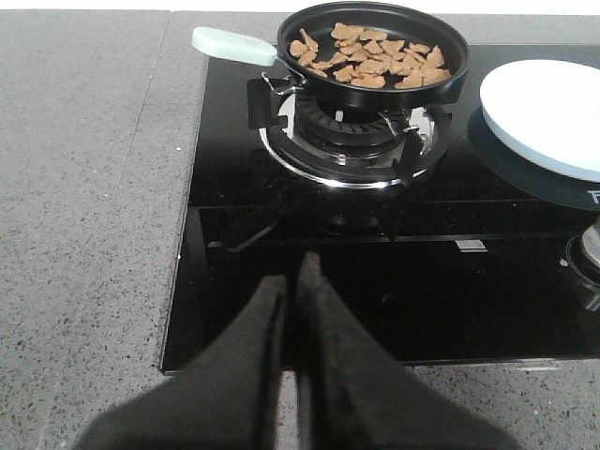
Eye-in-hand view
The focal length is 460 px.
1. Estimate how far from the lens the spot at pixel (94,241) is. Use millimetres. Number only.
348
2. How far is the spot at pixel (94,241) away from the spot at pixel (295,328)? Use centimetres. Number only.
28.6
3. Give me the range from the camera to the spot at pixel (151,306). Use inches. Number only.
12.2
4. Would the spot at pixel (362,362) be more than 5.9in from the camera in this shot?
no
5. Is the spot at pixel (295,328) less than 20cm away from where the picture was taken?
yes
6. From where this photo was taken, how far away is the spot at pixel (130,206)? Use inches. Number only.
14.7
